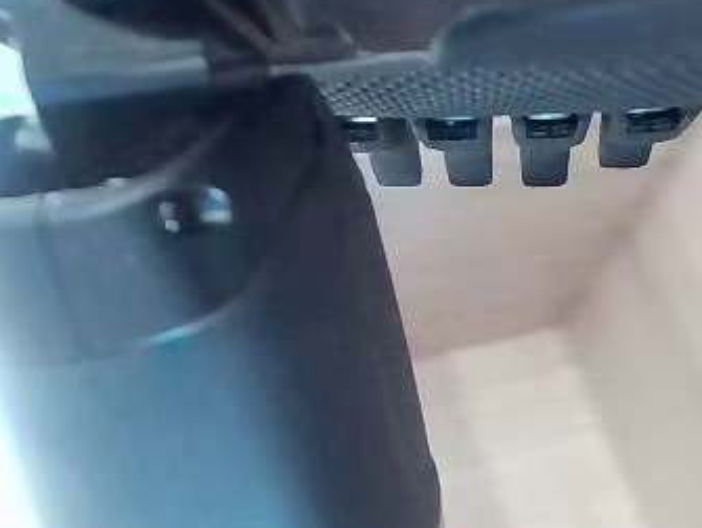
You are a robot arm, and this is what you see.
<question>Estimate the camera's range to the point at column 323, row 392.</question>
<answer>2.3 inches</answer>
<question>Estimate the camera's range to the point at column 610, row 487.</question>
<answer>19.0 inches</answer>
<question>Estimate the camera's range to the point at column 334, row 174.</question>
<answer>2.4 inches</answer>
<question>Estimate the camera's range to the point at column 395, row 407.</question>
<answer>2.7 inches</answer>
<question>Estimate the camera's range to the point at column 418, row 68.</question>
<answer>2.3 inches</answer>
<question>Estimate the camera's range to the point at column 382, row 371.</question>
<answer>2.6 inches</answer>
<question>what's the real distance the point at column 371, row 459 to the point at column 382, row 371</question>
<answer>0.3 inches</answer>
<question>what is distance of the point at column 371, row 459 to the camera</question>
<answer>2.5 inches</answer>
